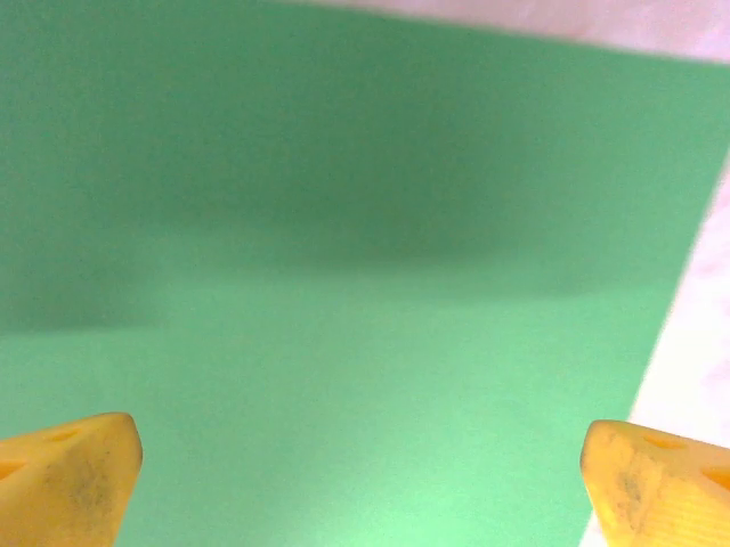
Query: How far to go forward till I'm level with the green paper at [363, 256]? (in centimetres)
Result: 3.6 cm
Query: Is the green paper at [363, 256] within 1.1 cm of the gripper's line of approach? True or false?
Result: false
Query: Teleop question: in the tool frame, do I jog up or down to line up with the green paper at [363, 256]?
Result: up
